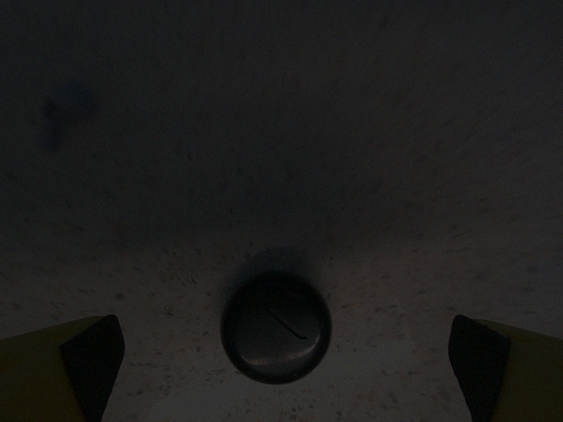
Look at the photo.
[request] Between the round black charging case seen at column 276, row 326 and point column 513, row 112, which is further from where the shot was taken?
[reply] point column 513, row 112
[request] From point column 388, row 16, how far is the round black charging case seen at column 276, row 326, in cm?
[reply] 15.6 cm
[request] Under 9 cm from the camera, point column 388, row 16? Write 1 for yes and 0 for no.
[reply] 0
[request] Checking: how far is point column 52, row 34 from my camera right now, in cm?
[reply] 15.6 cm
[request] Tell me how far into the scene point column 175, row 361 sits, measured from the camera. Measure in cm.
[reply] 16.2 cm
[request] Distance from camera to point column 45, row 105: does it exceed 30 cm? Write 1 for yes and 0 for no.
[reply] 0
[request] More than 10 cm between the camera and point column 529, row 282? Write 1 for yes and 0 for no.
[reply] 1
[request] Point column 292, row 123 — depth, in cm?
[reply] 16.4 cm
